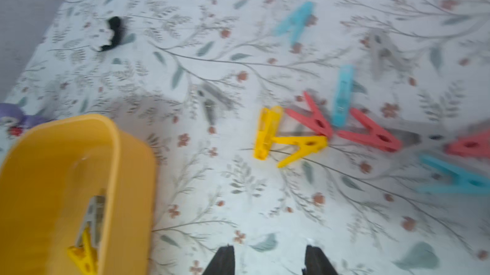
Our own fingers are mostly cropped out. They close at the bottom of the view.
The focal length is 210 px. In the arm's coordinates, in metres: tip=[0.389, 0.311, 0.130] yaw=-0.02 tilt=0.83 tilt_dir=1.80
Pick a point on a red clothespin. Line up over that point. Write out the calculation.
Red clothespin: pixel (379, 139)
Spot straight below the gripper: (299, 240)
Gap right in the image ≈ 0.079 m
Gap up in the image ≈ 0.085 m
Image right, in the arm's axes = (cos(yaw), sin(yaw)) = (cos(-0.02), sin(-0.02)) = (1.000, -0.020)
Image up, in the arm's axes = (-sin(yaw), cos(yaw)) = (0.020, 1.000)
Move = gap right × image right + gap up × image up = 0.079 × (1.000, -0.020) + 0.085 × (0.020, 1.000) = (0.081, 0.083) m
Target = tip + move = (0.389, 0.311) + (0.081, 0.083) = (0.470, 0.394) m
Length of the move = √(0.081² + 0.083²) = 0.116 m
Lined up already (within 0.02 m)? 0.116 ≥ 0.02, so no
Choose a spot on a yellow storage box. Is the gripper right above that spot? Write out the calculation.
Yellow storage box: pixel (75, 159)
Spot straight below the gripper: (299, 240)
Gap right in the image ≈ -0.298 m
Gap up in the image ≈ 0.088 m
Image right, in the arm's axes = (cos(yaw), sin(yaw)) = (cos(-0.02), sin(-0.02)) = (1.000, -0.020)
Image up, in the arm's axes = (-sin(yaw), cos(yaw)) = (0.020, 1.000)
Move = gap right × image right + gap up × image up = -0.298 × (1.000, -0.020) + 0.088 × (0.020, 1.000) = (-0.296, 0.094) m
Target = tip + move = (0.389, 0.311) + (-0.296, 0.094) = (0.093, 0.405) m
Length of the move = √((-0.296)² + 0.094²) = 0.311 m
Lined up (within 0.02 m)? 0.311 ≥ 0.02, so no
